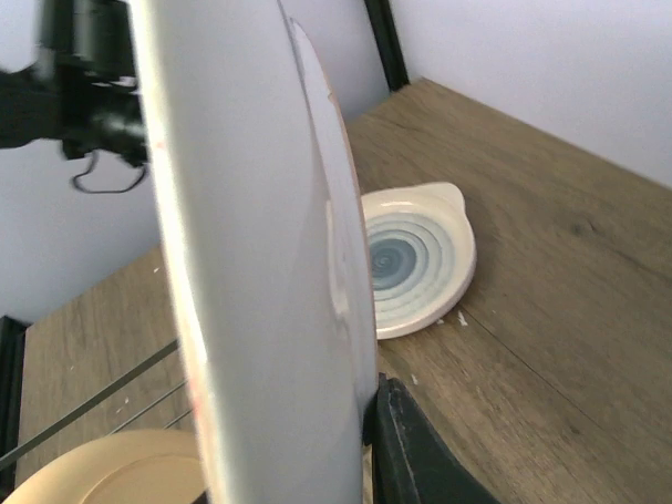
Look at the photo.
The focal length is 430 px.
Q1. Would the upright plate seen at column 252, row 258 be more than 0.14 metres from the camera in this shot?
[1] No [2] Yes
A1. 1

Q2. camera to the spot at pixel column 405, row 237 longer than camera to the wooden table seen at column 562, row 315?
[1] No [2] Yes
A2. 2

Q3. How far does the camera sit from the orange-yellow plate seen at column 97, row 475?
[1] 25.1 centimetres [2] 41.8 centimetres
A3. 1

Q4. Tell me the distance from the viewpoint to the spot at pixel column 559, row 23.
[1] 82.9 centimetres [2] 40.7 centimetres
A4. 2

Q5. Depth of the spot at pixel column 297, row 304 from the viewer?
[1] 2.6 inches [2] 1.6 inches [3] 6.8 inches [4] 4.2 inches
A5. 1

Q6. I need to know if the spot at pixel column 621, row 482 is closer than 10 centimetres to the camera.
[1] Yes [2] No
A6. 2

